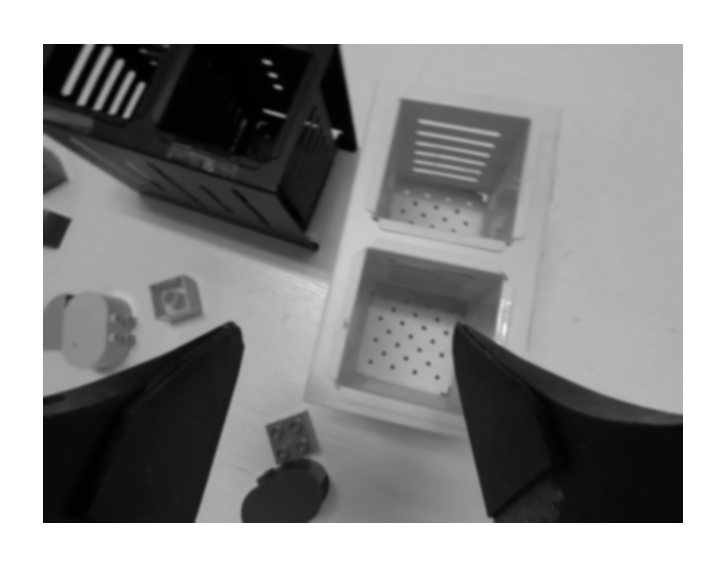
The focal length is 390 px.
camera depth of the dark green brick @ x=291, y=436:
0.306 m
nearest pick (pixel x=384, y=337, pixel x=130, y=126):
pixel x=130, y=126
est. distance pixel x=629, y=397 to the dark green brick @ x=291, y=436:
0.269 m
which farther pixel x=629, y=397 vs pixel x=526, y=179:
pixel x=629, y=397
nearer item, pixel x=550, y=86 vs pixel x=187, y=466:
pixel x=187, y=466
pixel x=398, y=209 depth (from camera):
0.325 m
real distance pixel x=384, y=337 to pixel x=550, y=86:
0.280 m
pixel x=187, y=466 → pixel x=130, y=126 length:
0.219 m
